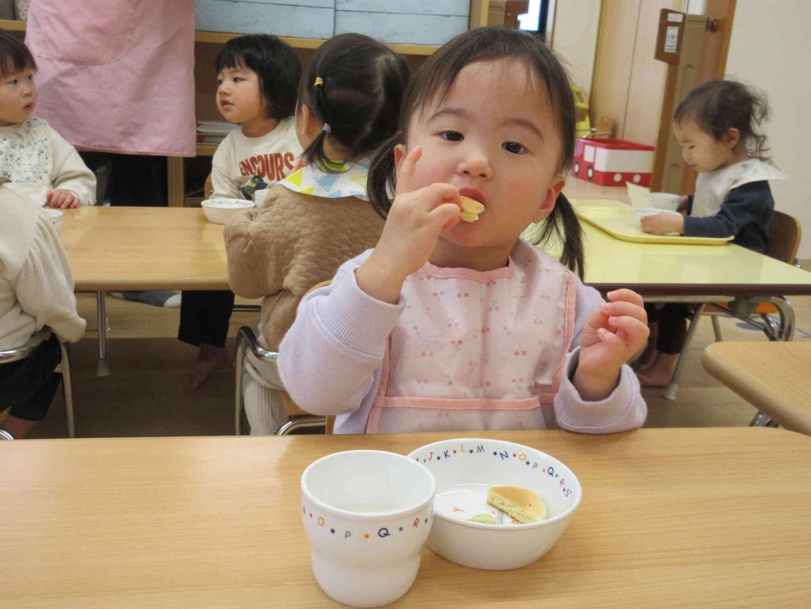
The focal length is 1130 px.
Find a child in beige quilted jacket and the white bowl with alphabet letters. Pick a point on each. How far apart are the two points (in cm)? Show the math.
Child in beige quilted jacket: at (315, 196), depth: about 136.5 cm
White bowl with alphabet letters: at (490, 522), depth: about 82.9 cm
Offset across the image: about 33.7 cm
Depth offset = 136.5 - 82.9 = 53.6 cm
Straight-line distance = sqrt(offset across the image^2 + depth offset^2) = sqrt(33.7^2 + 53.6^2) = 63.3 cm
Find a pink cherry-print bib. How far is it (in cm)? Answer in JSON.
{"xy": [478, 347], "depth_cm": 106.4}
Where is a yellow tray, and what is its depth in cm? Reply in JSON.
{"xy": [632, 230], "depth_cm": 182.8}
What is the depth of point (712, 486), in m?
0.904
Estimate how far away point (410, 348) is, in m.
1.049
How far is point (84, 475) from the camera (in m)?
0.867
